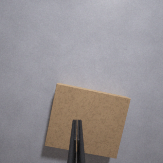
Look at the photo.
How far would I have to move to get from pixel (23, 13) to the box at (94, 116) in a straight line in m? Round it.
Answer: 0.26 metres
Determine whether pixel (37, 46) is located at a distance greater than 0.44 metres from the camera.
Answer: no
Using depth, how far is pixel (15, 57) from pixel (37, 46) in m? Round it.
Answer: 0.05 metres
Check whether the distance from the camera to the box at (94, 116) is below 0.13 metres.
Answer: no
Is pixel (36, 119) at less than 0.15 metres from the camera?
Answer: no
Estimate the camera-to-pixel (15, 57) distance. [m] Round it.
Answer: 0.19 metres
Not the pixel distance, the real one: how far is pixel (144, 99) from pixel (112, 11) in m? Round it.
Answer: 0.21 metres
